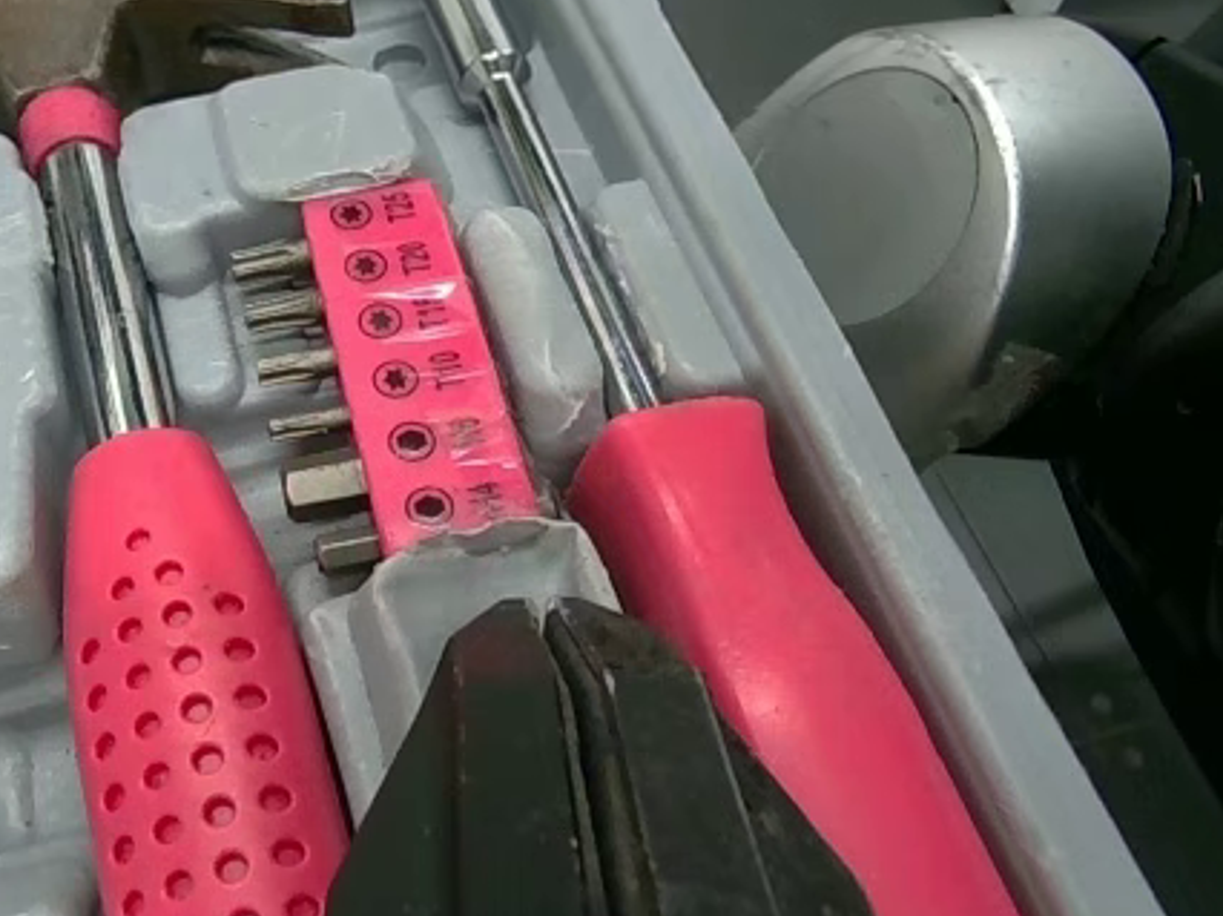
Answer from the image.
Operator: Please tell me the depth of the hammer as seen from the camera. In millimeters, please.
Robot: 96
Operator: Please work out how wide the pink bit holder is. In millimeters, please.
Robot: 16
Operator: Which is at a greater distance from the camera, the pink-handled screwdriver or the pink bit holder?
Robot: pink bit holder
